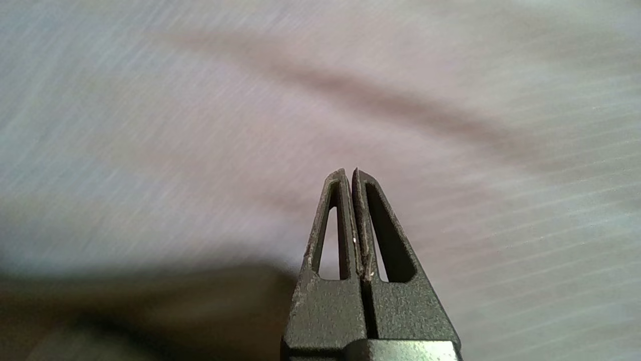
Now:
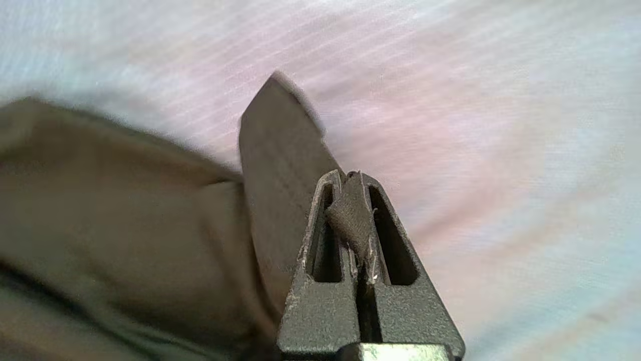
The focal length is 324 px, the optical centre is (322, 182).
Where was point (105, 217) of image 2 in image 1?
out of view
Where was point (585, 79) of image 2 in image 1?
out of view
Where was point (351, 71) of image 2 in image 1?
[596, 311]
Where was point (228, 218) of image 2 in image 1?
out of view
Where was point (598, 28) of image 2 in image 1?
out of view
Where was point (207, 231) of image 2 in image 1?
out of view
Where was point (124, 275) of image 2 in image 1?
out of view
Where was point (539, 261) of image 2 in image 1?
out of view
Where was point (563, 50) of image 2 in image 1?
out of view
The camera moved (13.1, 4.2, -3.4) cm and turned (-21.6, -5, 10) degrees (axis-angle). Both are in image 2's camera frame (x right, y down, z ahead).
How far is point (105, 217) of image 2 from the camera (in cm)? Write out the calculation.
Same point in image 1: out of view, so can't triangulate
Estimated depth ~ 17.0 cm
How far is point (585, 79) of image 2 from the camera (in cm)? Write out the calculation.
Same point in image 1: out of view, so can't triangulate
Estimated depth ~ 18.4 cm
